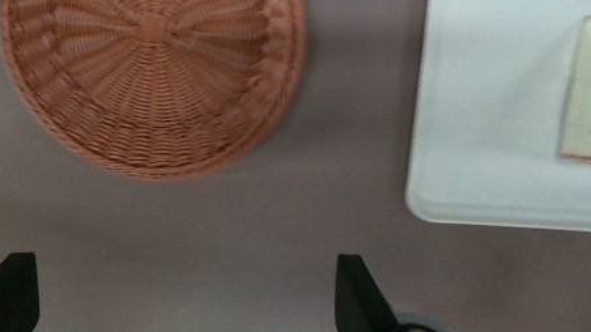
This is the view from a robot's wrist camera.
Looking at the image, is the reddish-brown basket located at (153, 21) situated on the gripper's left or right?
[A] left [B] right
[A]
distance camera the reddish-brown basket located at (153, 21)
[A] 10.9 cm [B] 23.6 cm [C] 51.0 cm [D] 5.0 cm
[C]
State the up/down offset of the reddish-brown basket located at (153, 21) from the gripper's pointing line in the tool frame.
[A] down 7.2 cm [B] up 7.2 cm
[B]
